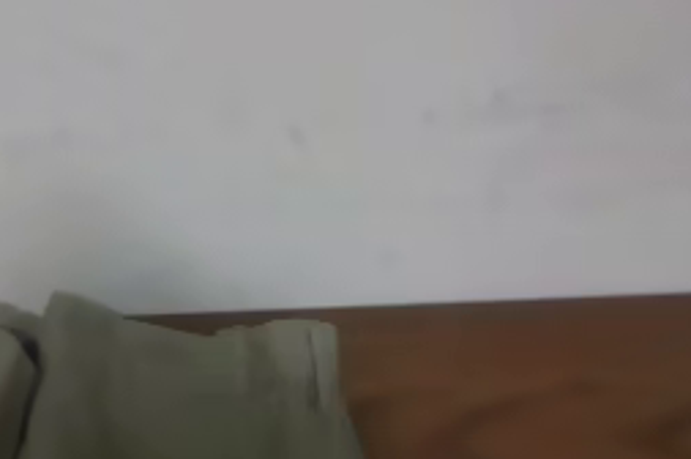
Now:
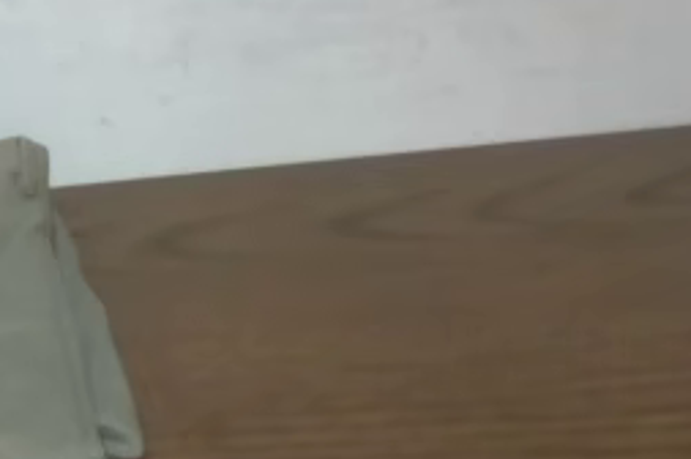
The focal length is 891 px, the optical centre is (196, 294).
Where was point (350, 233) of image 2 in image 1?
[673, 456]
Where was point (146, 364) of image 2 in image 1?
out of view
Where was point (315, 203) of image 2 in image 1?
[627, 388]
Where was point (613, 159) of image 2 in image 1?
out of view
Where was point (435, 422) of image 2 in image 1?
out of view
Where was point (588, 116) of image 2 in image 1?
out of view
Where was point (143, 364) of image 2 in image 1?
out of view
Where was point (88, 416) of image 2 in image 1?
out of view
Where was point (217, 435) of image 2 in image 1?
out of view
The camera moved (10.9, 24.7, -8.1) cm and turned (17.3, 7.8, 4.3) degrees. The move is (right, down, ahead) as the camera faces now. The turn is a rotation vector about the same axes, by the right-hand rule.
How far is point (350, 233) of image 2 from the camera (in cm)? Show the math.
Same point in image 1: (673, 456)
Lens distortion: small
Corrected for the turn = (673, 456) rotated by (-17.3, -7.8, -4.3) degrees = (585, 703)
Parallax in y = 703 − 233 = 470 px
Pixels from centre = 703 − 294 = 409 px
Depth = (focal length × move down − pixels from centre × move ahead) / parallax = (891 × 24.7 − 409 × (-8.1)) / 470 = (22007.7 − (-3312.9)) / 470 = 25320.6 / 470 = 53.9 cm
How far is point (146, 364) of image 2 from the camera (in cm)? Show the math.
Same point in image 1: out of view, so can't triangulate
Estimated depth ≈ 42.6 cm
